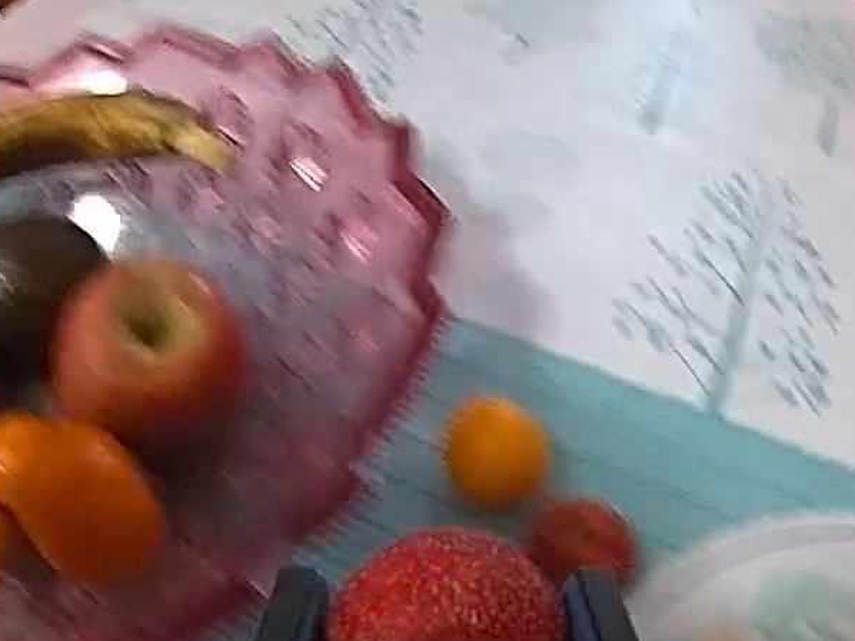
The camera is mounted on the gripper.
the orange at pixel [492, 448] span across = 32 millimeters.
